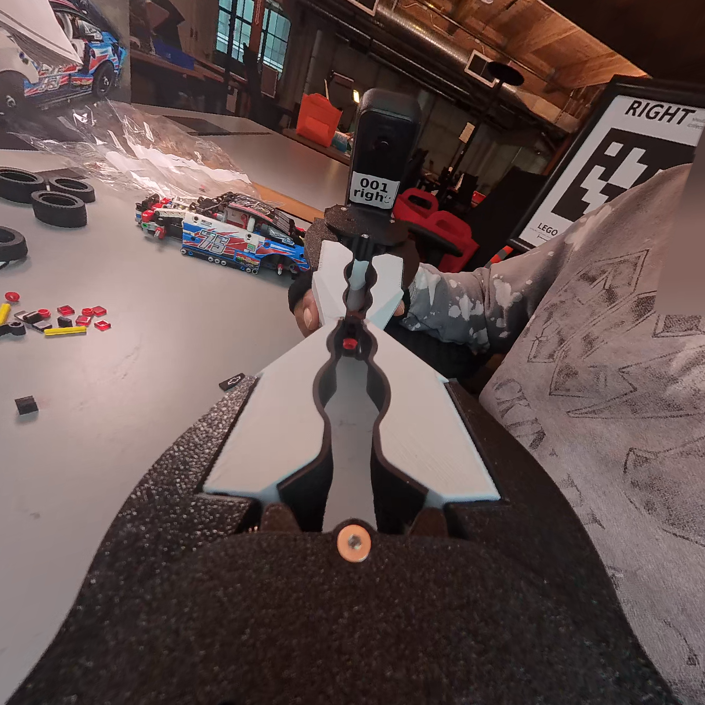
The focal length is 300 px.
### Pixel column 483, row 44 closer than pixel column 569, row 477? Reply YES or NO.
NO

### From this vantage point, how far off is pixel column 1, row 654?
11.5 centimetres

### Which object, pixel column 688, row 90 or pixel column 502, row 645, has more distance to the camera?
pixel column 688, row 90

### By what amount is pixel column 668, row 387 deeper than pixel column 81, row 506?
2.6 centimetres

